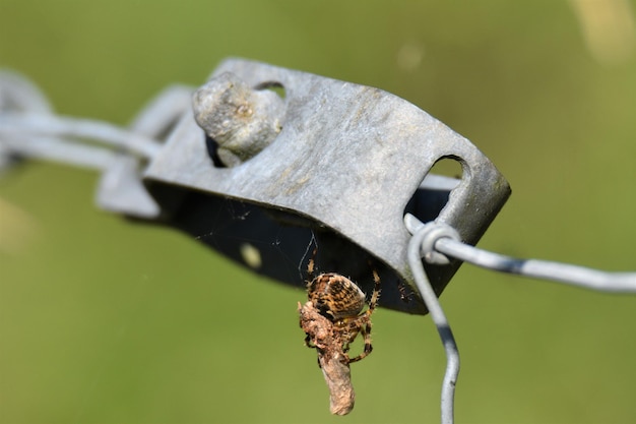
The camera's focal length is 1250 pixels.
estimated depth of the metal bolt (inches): 9
